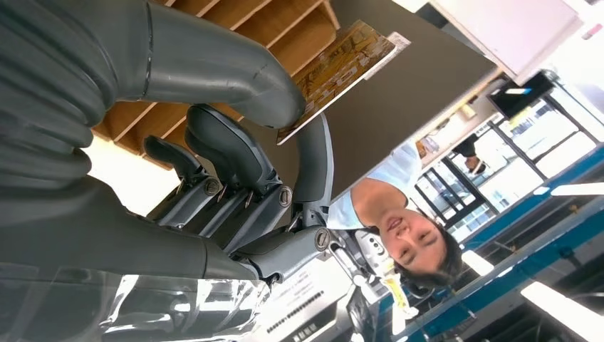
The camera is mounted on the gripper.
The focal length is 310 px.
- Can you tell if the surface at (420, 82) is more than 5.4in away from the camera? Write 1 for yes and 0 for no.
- 1
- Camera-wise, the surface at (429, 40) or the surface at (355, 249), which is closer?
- The surface at (429, 40)
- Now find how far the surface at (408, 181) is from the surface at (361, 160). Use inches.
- 24.3in
